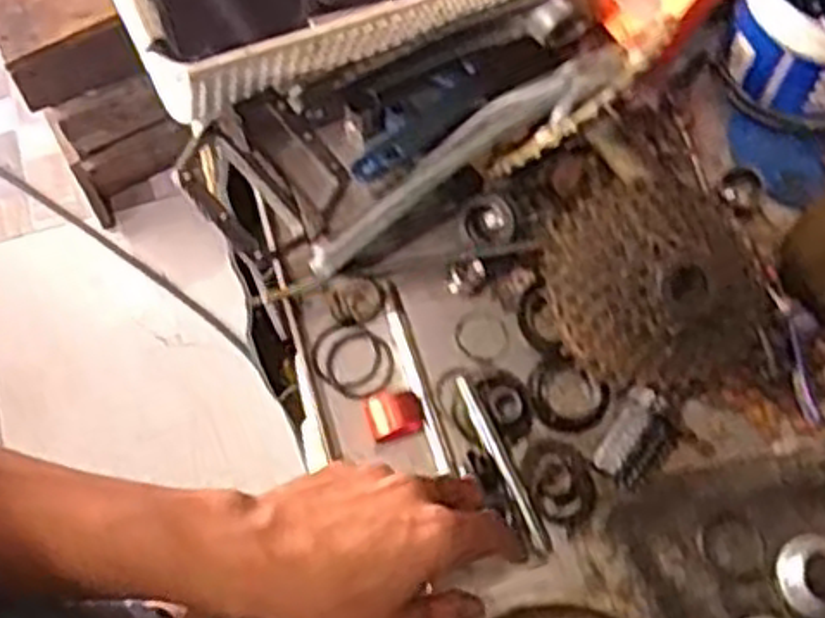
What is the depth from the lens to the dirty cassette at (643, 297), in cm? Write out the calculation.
Opposite edges: (544, 285), (765, 285)
True size across the line of sight ≈ 13.1 cm
Size in the image = 765 − 544 = 221 px
Focal length ≈ 1000 px
Depth = focal length × true size ÷ size in the image = 1000 × 13.1 ÷ 221 = 59.3 cm
